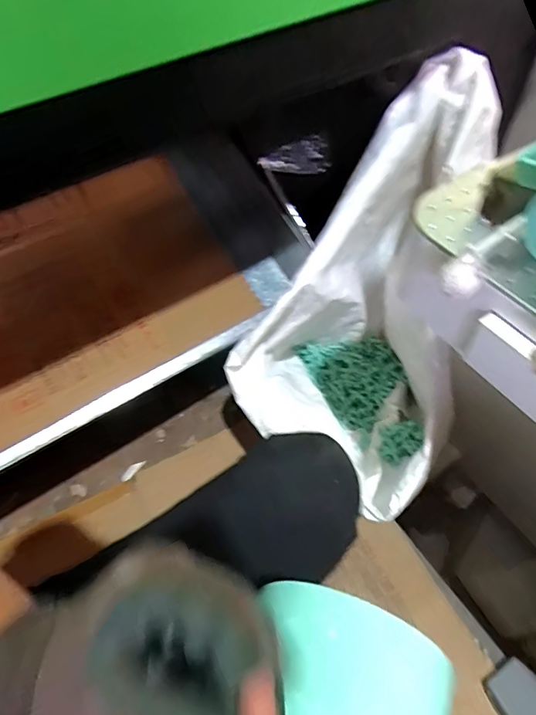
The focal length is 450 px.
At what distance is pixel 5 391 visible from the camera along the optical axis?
862 mm

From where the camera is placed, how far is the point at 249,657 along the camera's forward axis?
172mm

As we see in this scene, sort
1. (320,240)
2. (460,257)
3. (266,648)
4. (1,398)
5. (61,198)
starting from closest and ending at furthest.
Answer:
(266,648), (460,257), (320,240), (1,398), (61,198)

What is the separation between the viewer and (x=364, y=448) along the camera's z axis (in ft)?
2.88

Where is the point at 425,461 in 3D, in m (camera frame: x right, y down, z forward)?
(0.219, 0.145, 0.620)

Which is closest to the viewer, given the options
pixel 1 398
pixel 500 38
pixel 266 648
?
pixel 266 648

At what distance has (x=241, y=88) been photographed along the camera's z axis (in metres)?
0.59

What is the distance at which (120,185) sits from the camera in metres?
0.92

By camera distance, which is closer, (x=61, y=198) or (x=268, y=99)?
(x=268, y=99)

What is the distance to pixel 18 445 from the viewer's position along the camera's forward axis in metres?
0.69

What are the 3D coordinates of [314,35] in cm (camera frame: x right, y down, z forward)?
(6.2, -42.7, 59.1)

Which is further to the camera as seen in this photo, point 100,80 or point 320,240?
point 320,240

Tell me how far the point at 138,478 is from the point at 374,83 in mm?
896

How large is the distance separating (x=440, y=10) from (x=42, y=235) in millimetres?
853

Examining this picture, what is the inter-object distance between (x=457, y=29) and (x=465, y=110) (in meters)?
0.14

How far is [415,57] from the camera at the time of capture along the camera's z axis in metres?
0.78

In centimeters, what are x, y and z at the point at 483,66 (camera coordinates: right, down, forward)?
(38.4, -52.0, 79.6)

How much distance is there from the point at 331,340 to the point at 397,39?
556 millimetres

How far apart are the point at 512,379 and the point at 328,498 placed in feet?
0.73

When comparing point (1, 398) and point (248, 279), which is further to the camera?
point (248, 279)

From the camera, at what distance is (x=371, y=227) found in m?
0.88

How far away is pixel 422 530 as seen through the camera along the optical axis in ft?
3.37

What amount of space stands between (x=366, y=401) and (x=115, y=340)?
549 mm
